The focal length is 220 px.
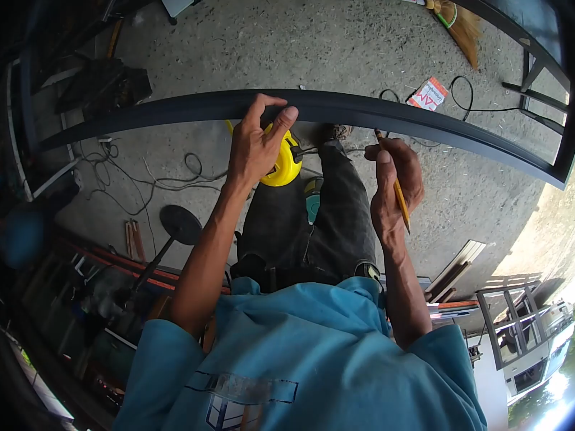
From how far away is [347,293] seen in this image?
0.318 m

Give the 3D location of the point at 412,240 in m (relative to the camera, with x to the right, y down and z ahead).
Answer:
(0.863, 0.181, 1.351)

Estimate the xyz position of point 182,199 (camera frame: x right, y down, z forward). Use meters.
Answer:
(-0.720, -0.110, 1.389)

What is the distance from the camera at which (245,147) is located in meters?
0.258

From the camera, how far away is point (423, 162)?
100.9 cm

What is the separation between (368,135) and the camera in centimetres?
100.7

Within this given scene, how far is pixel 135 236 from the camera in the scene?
175.0cm

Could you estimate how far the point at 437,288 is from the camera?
62.73 inches

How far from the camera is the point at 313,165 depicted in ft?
3.814

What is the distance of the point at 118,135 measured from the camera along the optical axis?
1.141 m

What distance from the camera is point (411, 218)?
4.001ft

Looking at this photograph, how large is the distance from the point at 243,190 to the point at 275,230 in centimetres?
20.3

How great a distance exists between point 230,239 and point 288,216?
23.9 centimetres

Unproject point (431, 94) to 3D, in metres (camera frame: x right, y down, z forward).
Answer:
(0.710, -0.602, 0.797)

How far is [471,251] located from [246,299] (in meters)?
1.812

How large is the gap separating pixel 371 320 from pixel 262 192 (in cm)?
40.6

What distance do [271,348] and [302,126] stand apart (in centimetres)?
108.3
